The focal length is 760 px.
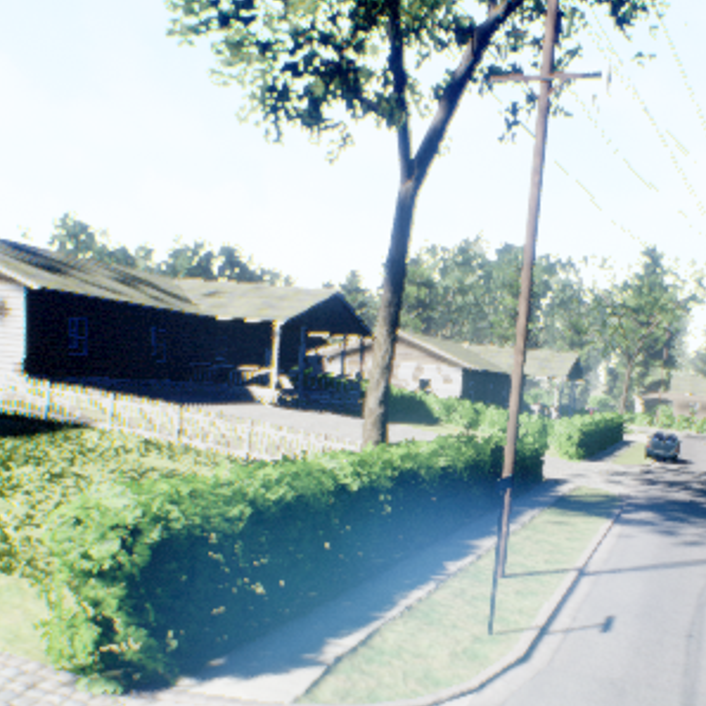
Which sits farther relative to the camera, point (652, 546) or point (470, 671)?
point (652, 546)

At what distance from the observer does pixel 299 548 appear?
11.0 m

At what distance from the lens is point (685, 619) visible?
11504 millimetres

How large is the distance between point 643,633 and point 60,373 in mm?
29179

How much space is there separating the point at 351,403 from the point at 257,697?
3826cm

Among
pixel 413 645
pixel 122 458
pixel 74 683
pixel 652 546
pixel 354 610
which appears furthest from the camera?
pixel 122 458

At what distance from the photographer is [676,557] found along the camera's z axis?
16.2 metres

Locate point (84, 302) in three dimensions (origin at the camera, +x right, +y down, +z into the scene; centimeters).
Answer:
(-1087, -171, 3593)

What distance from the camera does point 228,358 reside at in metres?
45.3

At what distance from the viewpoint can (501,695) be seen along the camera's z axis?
8335mm

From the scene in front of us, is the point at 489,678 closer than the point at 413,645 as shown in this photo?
Yes

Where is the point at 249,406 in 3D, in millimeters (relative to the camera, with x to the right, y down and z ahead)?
(-4724, 2942, 39178)

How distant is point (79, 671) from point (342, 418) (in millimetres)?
32269

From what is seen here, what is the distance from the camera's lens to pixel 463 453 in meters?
18.5

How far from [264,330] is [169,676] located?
40131mm

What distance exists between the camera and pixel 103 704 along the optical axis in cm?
810

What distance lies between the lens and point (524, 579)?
13.4 meters

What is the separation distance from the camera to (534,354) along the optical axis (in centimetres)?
6452

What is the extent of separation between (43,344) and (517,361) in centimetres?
2542

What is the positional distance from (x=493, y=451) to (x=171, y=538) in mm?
13868

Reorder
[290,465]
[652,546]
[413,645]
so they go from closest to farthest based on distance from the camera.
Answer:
[413,645]
[290,465]
[652,546]

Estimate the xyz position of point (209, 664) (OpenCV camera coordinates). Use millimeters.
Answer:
(-1652, 3729, 9034)

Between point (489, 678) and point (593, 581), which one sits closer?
point (489, 678)
